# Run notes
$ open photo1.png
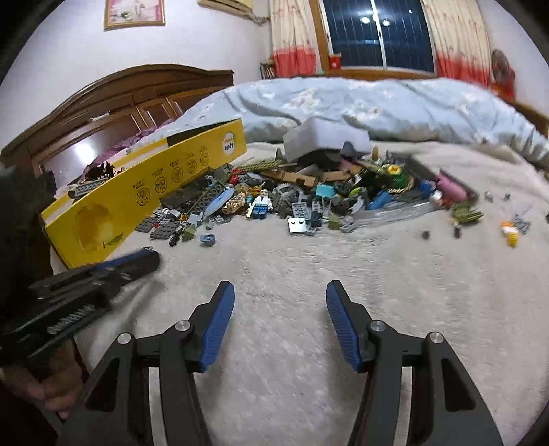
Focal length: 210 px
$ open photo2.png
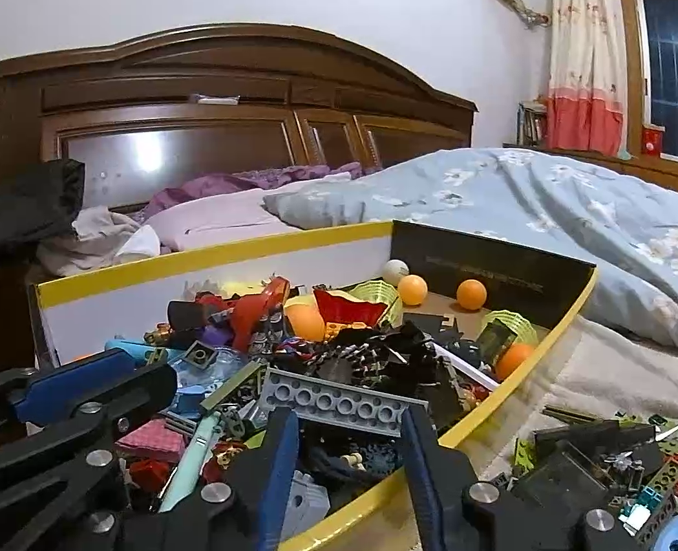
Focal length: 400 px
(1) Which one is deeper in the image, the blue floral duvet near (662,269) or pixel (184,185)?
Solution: pixel (184,185)
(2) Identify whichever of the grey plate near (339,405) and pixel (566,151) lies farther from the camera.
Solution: pixel (566,151)
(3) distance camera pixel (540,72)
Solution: 2293 millimeters
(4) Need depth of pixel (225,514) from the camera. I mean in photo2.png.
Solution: 69 millimeters
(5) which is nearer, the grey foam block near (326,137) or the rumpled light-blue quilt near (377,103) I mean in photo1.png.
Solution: the grey foam block
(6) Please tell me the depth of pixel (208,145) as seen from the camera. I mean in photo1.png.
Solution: 388 millimeters
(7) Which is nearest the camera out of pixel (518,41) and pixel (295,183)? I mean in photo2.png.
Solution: pixel (295,183)
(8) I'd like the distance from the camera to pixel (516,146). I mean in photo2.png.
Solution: 2363 millimeters
